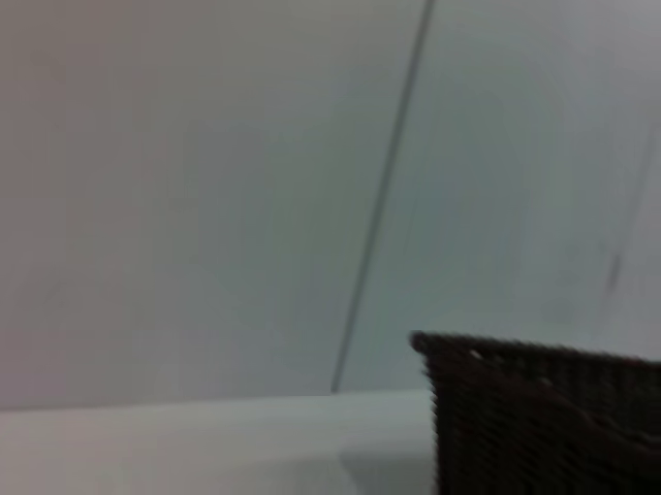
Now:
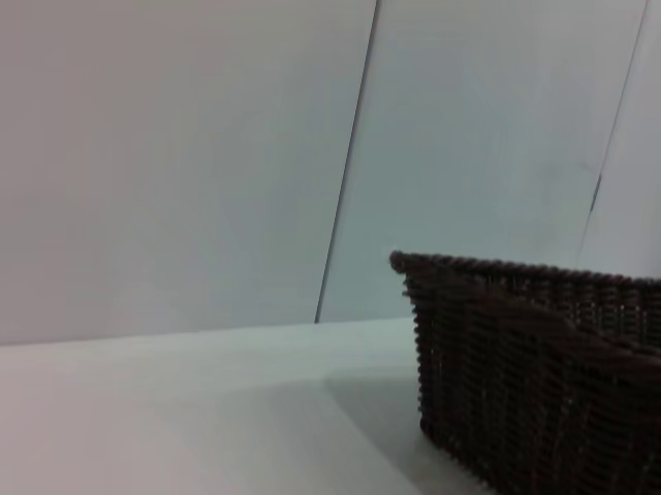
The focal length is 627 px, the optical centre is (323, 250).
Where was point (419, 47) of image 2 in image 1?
[442, 131]
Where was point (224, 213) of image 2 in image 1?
[250, 283]
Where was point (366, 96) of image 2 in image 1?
[390, 175]
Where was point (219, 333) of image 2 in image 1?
[238, 400]
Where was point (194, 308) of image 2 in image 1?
[215, 375]
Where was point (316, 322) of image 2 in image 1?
[334, 390]
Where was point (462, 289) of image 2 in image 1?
[480, 373]
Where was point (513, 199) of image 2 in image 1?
[532, 276]
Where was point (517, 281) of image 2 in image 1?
[536, 363]
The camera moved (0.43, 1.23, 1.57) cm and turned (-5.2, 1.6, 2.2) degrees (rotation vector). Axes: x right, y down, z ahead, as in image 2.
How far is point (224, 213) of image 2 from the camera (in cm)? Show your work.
In image 1: (250, 283)
Lens distortion: small
Without the rotation = (250, 283) rotated by (5.2, -1.6, -2.2) degrees = (232, 229)
Parallax in y = 229 − 213 = 16 px
Pixels from centre = 229 − 250 = -21 px
Depth = (focal length × move down − pixels from centre × move ahead) ÷ parallax = (627 × 1.23 − (-21) × 1.57) ÷ 16 = (771.21 − (-32.97)) ÷ 16 = 804.18 ÷ 16 = 50.3 cm
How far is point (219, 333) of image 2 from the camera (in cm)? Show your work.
In image 1: (238, 400)
Lens distortion: small
Without the rotation = (238, 400) rotated by (5.2, -1.6, -2.2) degrees = (226, 345)
Parallax in y = 345 − 333 = 12 px
Pixels from centre = 345 − 250 = 95 px
Depth = (focal length × move down − pixels from centre × move ahead) ÷ parallax = (627 × 1.23 − 95 × 1.57) ÷ 12 = (771.21 − 149.15) ÷ 12 = 622.06 ÷ 12 = 51.8 cm
